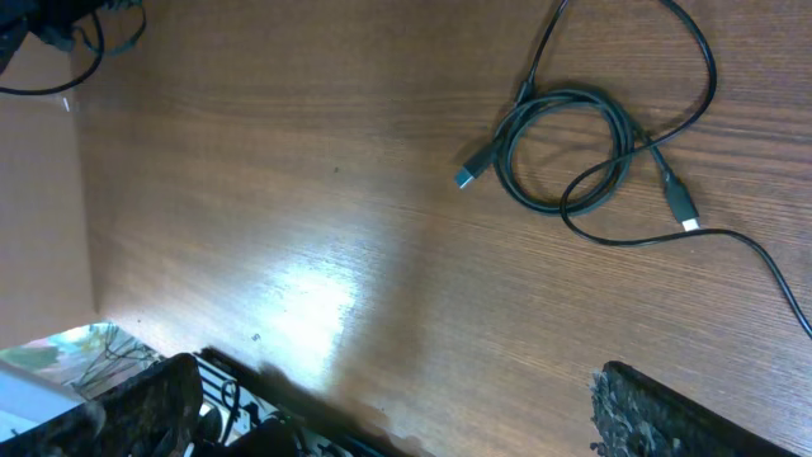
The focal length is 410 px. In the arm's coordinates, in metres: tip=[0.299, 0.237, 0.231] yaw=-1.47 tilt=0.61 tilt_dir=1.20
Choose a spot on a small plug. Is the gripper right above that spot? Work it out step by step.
Small plug: pixel (678, 197)
Where the gripper would land: (580, 233)
Gap right in the picture ≈ 0.056 m
Gap up in the picture ≈ 0.029 m
Picture right, in the arm's axes = (cos(yaw), sin(yaw)) = (cos(-1.47), sin(-1.47)) = (0.101, -0.995)
Picture up, in the arm's axes = (-sin(yaw), cos(yaw)) = (0.995, 0.101)
Move = gap right × picture right + gap up × picture up = 0.056 × (0.101, -0.995) + 0.029 × (0.995, 0.101) = (0.035, -0.053) m
Target = tip + move = (0.299, 0.237) + (0.035, -0.053) = (0.334, 0.184) m
Distance to move = √(0.035² + (-0.053)²) = 0.064 m
Lined up (within 0.02 m)? 0.064 ≥ 0.02, so no
